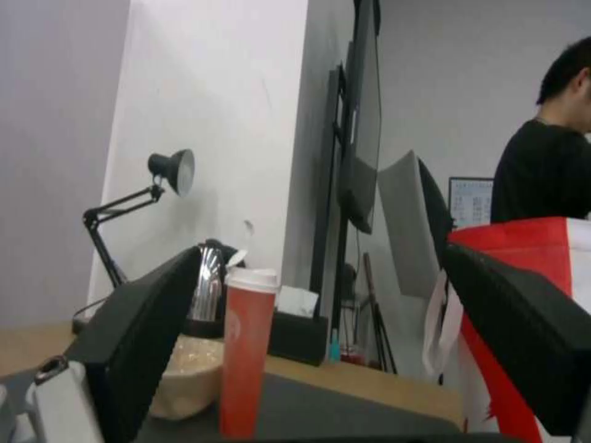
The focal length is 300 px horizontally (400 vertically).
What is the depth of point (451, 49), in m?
3.098
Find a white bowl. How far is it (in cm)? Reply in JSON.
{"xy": [189, 385], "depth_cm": 44.7}
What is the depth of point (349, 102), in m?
1.000
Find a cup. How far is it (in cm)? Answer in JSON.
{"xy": [251, 287], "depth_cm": 44.2}
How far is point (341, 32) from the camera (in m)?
1.537
